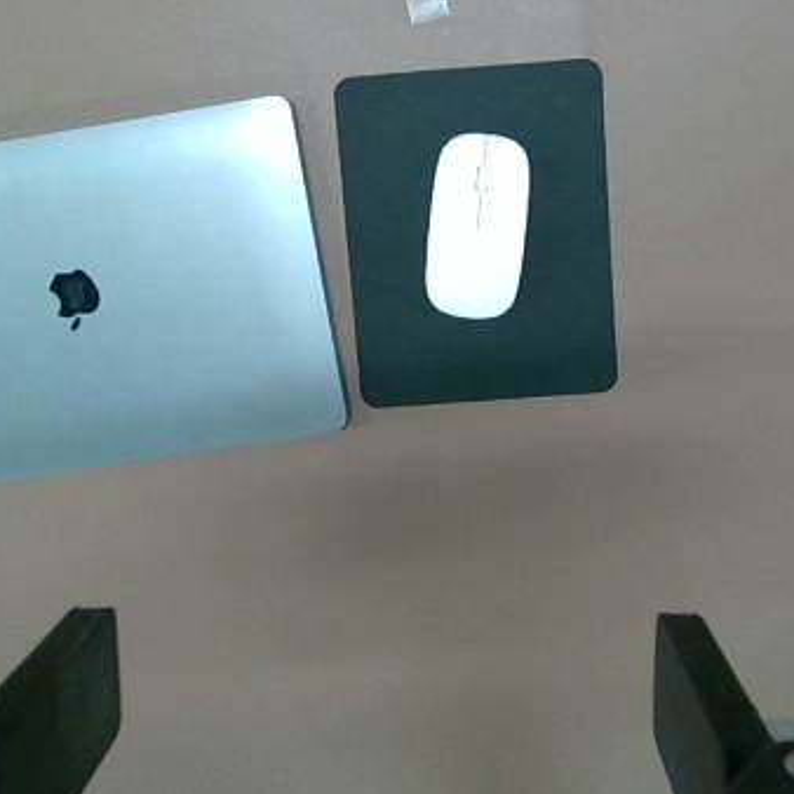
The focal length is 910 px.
Which is narrower when measured in real life, the mouse or the laptop?
=> The mouse.
Please say whether the laptop appears left or right of the mouse in the photo.
=> Left.
